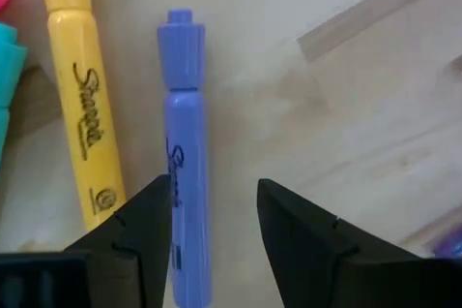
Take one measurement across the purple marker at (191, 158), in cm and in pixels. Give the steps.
Physical span ~ 1.5 cm
Opposite edges: (169, 159), (207, 158)
Span in pixels = sqrt((207 - 169)**2 + (159 - 158)**2) = 38 px
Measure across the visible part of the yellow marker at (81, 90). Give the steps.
Physical span ~ 1.6 cm
Opposite edges: (60, 95), (107, 86)
Span in pixels = sqrt((107 - 60)**2 + (95 - 86)**2) = 48 px
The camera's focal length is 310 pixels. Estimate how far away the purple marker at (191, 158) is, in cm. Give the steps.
Depth = focal length * physical span / span in pixels = 310 * 1.5 / 38 = 12.2 cm
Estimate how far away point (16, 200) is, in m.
0.128
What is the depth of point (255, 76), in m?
0.129
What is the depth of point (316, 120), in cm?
13.6
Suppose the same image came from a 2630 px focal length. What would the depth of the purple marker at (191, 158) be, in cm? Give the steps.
Depth = focal length * physical span / span in pixels = 2630 * 1.5 / 38 = 103.8 cm
